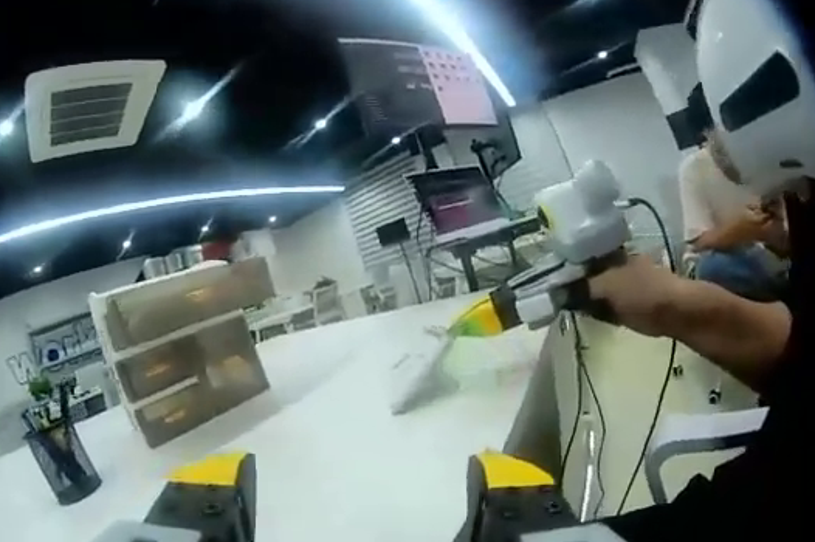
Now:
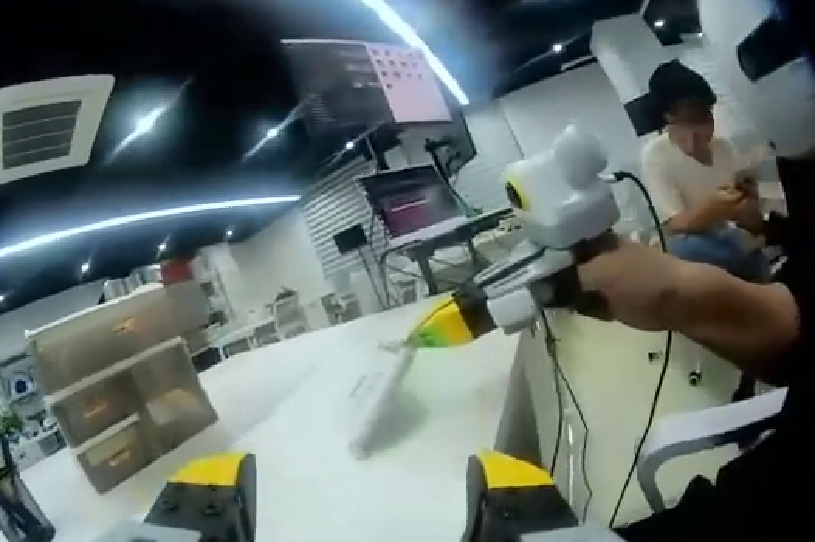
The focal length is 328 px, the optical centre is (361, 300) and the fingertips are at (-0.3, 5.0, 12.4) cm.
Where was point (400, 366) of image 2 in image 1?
[440, 350]
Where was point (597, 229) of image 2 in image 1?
[607, 249]
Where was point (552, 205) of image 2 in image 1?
[570, 227]
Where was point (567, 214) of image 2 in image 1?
[582, 236]
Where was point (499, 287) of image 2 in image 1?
[526, 290]
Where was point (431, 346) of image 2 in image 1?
[468, 335]
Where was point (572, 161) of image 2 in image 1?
[588, 193]
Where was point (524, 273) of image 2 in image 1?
[546, 281]
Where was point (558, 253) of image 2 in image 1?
[573, 266]
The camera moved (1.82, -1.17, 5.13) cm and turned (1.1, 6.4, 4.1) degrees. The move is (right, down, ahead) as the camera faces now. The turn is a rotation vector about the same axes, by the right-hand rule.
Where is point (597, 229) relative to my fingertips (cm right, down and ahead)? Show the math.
Same point in image 1: (607, 249)
Lens distortion: too large to triangulate
Depth by eye ≈ 17.2 cm
Right of the camera ≈ 15.7 cm
Down from the camera ≈ -4.7 cm
From the fingertips = (right, down, depth) - fingertips = (15.7, -4.7, 17.2) - (-0.3, 5.0, 12.4) = (16.0, -9.7, 4.8) cm
Between the fingers? no
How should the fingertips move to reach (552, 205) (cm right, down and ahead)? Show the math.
Same point in image 1: (570, 227)
Lens distortion: too large to triangulate
Depth by eye ≈ 17.6 cm
Right of the camera ≈ 12.1 cm
Down from the camera ≈ -6.1 cm
From the fingertips = (right, down, depth) - fingertips = (12.1, -6.1, 17.6) - (-0.3, 5.0, 12.4) = (12.4, -11.1, 5.2) cm
Between the fingers? no
